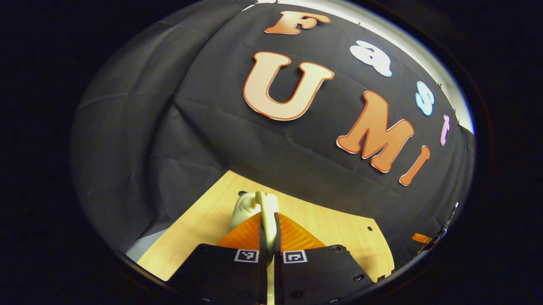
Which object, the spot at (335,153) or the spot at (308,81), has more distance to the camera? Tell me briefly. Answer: It would be the spot at (335,153).
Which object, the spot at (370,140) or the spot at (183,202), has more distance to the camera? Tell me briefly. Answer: It would be the spot at (183,202).
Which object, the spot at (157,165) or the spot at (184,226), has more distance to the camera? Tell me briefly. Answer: It would be the spot at (157,165).
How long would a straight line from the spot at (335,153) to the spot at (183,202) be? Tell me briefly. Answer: Around 0.988 metres, point to point.
